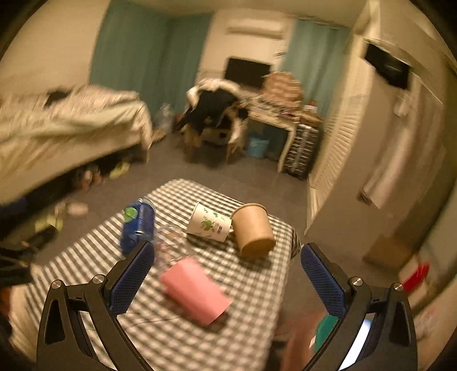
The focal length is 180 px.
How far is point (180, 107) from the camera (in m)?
3.053
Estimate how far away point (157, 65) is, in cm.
270.3
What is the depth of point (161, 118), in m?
2.492
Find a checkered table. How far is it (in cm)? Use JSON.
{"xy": [251, 288], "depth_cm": 29.0}
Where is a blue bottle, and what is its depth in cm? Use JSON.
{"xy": [136, 225], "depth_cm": 27.5}
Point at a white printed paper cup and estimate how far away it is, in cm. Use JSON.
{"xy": [210, 222], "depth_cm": 34.9}
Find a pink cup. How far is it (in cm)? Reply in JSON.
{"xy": [196, 290], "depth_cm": 21.4}
